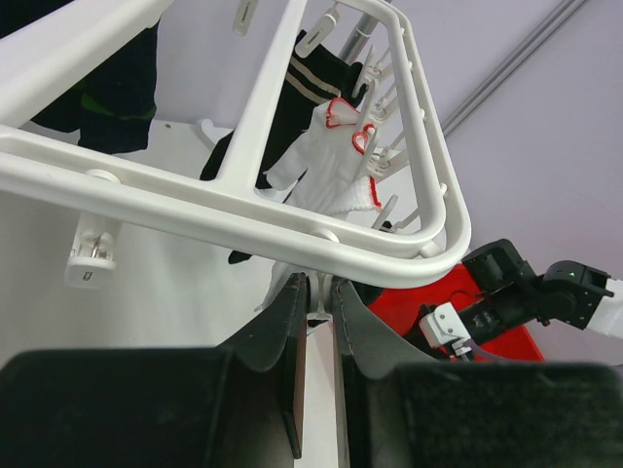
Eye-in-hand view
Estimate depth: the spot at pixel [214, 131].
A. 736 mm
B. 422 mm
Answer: A
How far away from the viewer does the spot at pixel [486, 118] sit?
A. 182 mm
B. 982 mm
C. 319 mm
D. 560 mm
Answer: B
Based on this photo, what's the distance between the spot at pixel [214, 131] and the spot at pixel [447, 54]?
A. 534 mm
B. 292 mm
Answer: A
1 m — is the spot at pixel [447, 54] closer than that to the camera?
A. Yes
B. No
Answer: A
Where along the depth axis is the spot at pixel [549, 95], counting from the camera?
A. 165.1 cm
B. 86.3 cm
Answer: B
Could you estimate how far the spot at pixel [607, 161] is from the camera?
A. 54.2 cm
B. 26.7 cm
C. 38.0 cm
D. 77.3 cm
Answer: D
